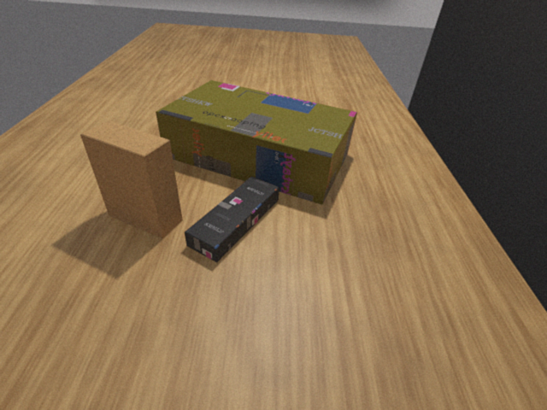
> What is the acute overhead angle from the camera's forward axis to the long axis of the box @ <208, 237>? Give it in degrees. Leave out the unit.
29
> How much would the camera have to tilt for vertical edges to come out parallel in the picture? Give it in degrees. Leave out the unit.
40
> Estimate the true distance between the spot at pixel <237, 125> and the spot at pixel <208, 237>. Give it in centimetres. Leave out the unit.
14
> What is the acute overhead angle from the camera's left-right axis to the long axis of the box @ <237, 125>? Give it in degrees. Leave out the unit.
23
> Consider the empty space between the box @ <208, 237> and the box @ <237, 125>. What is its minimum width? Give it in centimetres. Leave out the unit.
1
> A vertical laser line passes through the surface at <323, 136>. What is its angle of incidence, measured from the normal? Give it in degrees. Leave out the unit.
0
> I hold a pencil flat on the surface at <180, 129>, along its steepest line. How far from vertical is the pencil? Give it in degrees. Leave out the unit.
0
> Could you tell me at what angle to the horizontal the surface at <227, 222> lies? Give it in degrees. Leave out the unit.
0
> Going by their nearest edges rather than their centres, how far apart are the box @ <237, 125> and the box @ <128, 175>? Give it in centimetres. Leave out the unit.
9
